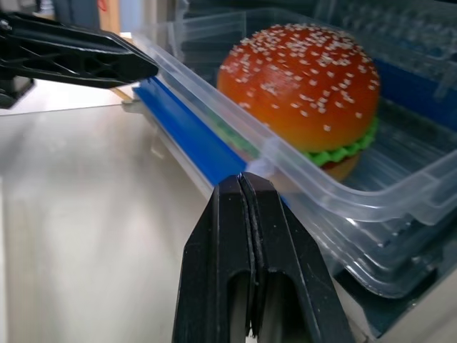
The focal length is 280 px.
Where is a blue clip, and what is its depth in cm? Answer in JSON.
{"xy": [187, 135], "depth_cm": 16.0}
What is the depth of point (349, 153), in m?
0.158
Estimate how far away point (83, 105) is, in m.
0.345
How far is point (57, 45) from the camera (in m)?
0.133
